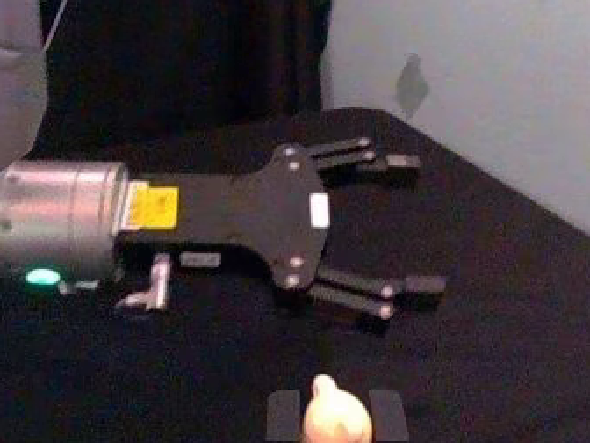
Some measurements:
Of the two, the spot at [302, 174] and the spot at [244, 116], which one is farther back? Answer: The spot at [244, 116].
Estimate how far from the lens the spot at [9, 113] is. Answer: 0.259 m.
What's the depth to the spot at [67, 44]? Answer: 0.827 m.
Where along the depth axis is the spot at [367, 150], counting from the camera? Answer: 0.357 m.
For this image, is the camera closer to the spot at [194, 160] or not, when compared with the spot at [561, 145]? Reply YES or NO. Answer: NO.
Straight-line distance, the spot at [302, 174] to the spot at [194, 160]? Answer: 0.411 m.
